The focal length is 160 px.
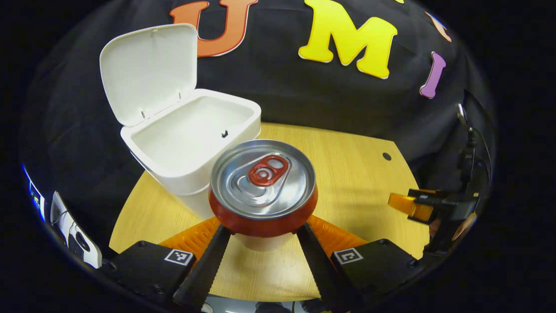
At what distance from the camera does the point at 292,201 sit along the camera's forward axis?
0.281 feet

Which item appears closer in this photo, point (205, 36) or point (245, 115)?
point (245, 115)

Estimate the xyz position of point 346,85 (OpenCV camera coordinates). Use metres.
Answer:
(0.238, -0.270, 0.456)

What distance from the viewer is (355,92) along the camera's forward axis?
0.47 meters

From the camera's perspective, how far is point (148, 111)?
20.2cm

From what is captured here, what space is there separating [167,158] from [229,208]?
11.26 inches

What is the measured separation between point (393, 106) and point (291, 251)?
67.9 cm

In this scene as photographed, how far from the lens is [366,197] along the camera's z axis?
462 mm

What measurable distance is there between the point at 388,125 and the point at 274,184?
2.404 ft

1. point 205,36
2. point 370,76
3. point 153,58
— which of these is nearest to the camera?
point 153,58

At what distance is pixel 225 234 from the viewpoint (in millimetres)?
112

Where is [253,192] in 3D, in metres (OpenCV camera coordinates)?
(-0.013, 0.023, 0.087)

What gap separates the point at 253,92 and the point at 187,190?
0.43m

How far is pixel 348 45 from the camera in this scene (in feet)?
1.12

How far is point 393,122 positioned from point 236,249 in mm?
796

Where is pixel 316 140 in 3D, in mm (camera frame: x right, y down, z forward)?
(159, -75, 635)

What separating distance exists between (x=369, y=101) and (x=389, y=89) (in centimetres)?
11.0

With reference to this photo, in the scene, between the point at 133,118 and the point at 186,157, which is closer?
the point at 133,118

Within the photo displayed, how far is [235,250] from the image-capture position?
1.020 ft

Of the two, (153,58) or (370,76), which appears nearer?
(153,58)

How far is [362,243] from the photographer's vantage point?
85 mm

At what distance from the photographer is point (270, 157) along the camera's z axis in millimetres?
96

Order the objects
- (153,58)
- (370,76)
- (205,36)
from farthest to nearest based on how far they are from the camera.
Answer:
(370,76) > (205,36) > (153,58)
